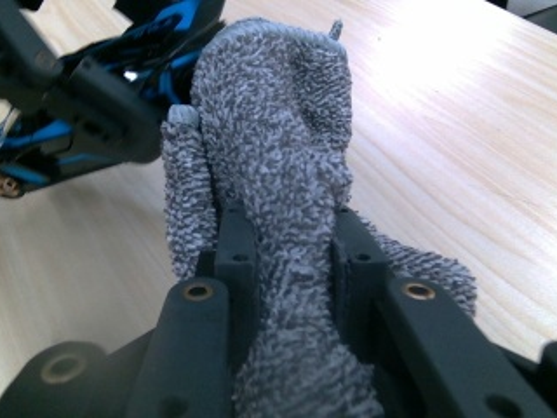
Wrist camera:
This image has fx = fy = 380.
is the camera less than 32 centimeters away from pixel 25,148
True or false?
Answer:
True.
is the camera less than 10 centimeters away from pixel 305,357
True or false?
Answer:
True.
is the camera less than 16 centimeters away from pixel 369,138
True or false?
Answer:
False.
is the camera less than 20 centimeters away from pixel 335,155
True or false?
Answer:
True.
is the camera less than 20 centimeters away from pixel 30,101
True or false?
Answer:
True.
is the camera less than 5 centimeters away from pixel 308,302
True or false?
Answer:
False.
